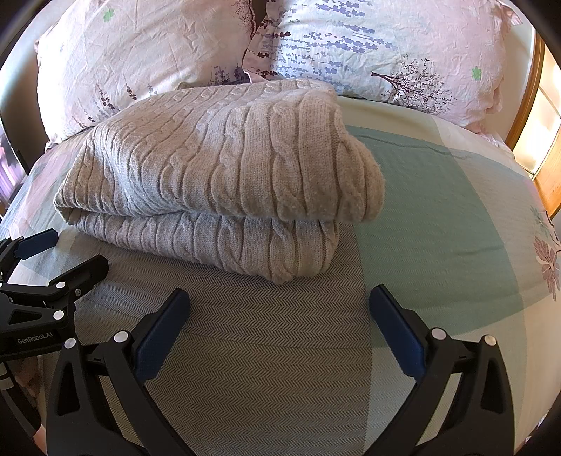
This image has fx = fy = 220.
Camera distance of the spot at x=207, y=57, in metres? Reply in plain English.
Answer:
The z-distance from the camera to the spot at x=207, y=57 is 0.200 m.
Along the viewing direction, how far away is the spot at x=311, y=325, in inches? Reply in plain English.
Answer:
The range from the camera to the spot at x=311, y=325 is 4.3 in.
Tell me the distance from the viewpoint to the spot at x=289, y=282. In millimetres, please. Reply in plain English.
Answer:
The estimated depth of the spot at x=289, y=282 from the camera is 123 mm.
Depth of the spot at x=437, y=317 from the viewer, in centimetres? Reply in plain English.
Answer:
The estimated depth of the spot at x=437, y=317 from the camera is 10.7 cm.
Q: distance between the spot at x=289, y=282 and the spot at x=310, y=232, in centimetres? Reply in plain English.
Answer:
Straight-line distance, the spot at x=289, y=282 to the spot at x=310, y=232: 3.7 cm.
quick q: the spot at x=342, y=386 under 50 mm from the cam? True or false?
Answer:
False
